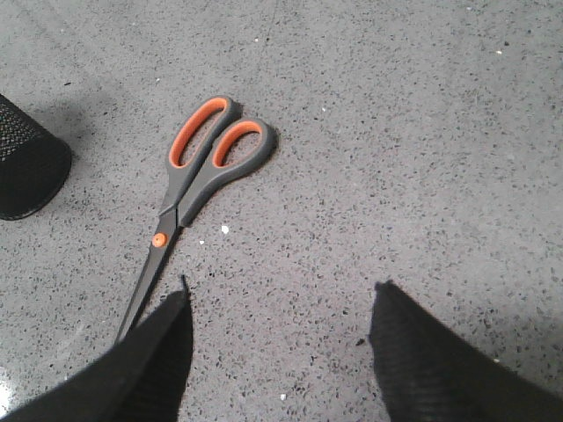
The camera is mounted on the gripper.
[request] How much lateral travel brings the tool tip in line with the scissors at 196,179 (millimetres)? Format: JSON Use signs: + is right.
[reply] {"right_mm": -60}
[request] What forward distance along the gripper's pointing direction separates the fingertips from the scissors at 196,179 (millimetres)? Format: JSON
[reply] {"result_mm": 191}
